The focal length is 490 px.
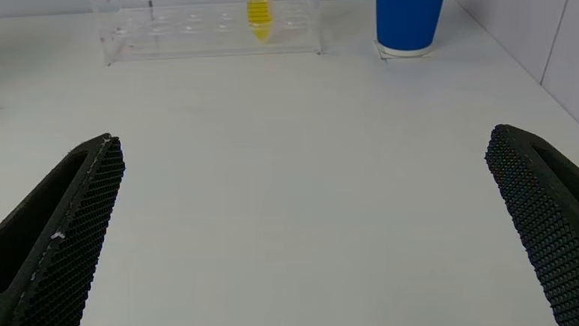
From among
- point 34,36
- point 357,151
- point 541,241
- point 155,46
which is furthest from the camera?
point 34,36

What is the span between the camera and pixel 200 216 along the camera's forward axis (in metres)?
0.326

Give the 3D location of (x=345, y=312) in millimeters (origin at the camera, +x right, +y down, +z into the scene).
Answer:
(30, 80, 263)

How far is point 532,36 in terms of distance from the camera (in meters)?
0.477

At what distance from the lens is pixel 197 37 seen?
1.760 feet

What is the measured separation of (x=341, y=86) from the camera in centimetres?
47.1

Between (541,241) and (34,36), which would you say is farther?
(34,36)

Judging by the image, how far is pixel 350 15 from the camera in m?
0.624

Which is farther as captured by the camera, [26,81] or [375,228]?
[26,81]

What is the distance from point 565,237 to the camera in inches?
3.60

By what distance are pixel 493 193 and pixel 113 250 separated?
0.840 ft

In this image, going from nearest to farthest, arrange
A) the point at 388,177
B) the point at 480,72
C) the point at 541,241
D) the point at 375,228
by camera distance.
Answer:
1. the point at 541,241
2. the point at 375,228
3. the point at 388,177
4. the point at 480,72

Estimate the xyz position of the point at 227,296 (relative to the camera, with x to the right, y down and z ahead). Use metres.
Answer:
(-0.035, 0.075, 0.273)

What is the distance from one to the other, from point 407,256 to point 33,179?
0.278 metres

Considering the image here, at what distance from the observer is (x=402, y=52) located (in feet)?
1.682

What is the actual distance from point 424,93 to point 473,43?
13.6cm

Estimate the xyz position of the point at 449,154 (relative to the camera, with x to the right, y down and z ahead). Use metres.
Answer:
(0.121, -0.006, 0.378)

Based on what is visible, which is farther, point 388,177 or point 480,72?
point 480,72

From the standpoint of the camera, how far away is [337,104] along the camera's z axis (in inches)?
17.40

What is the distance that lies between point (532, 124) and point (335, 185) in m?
0.185

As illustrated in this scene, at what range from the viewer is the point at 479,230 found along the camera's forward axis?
31.3 centimetres

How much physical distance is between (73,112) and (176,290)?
0.245 meters

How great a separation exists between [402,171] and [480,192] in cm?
5.5
